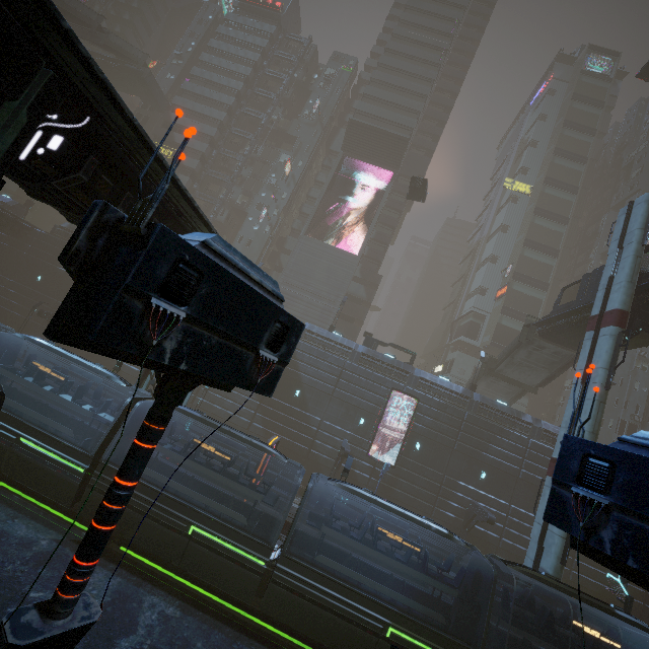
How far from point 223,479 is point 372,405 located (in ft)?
63.1

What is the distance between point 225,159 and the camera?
169ft

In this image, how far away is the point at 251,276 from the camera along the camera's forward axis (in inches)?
168

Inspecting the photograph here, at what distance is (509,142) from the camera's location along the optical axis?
75250 mm

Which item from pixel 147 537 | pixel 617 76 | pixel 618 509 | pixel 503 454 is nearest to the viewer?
pixel 618 509

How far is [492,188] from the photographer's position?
74.4 meters

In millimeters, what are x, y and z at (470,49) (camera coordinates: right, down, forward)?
(25239, -47751, 56281)

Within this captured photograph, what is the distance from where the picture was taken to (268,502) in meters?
13.6

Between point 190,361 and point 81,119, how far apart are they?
6.94 meters

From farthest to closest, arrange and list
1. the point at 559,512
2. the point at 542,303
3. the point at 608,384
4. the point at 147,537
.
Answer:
the point at 542,303, the point at 608,384, the point at 147,537, the point at 559,512

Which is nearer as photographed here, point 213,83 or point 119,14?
point 213,83

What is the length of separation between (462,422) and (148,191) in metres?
30.3

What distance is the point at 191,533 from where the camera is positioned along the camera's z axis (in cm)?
1281

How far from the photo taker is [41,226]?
55.6 metres

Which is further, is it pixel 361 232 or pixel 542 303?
pixel 361 232

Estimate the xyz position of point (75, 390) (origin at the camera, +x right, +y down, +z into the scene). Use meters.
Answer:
(-11.21, 2.99, 14.61)

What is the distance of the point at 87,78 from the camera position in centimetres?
629

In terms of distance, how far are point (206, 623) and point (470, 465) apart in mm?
24641

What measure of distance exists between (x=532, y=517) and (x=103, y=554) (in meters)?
31.7

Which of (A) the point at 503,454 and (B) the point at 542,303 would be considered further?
(B) the point at 542,303

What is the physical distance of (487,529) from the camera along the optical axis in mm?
28078

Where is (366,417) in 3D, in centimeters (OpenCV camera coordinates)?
(395, 871, 3047)

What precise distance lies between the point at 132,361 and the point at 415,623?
565 inches
